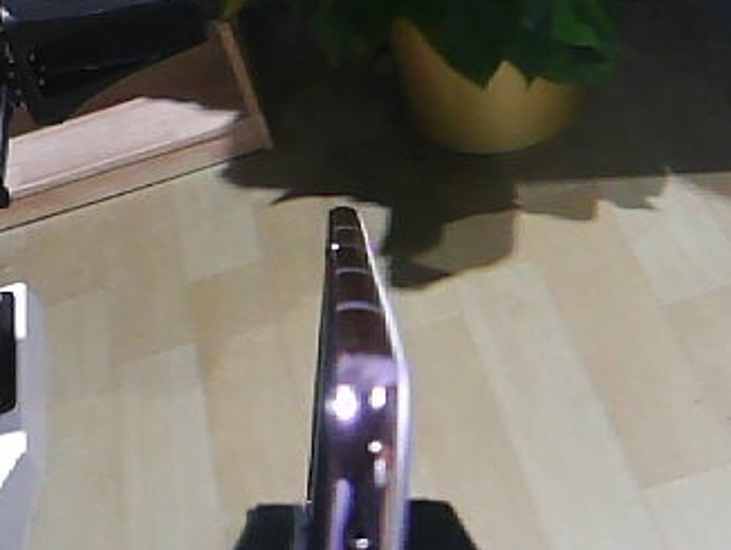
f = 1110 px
What's the distance to pixel (460,434) from the camera position? 1.38 meters
What depth does the camera see pixel (467,225) at? 1.61 meters
Given pixel (501,129) and pixel (702,508), return the one closer to the camera. pixel (702,508)
Depth to pixel (454,39), please. 1.35 meters
please estimate depth for pixel (447,405) 1.41 meters
Tell me the distance from the camera to pixel (294,416). 1.46 meters
How far would I have to move to get from pixel (447,405) to pixel (294,416) in a straight line? 0.20 meters
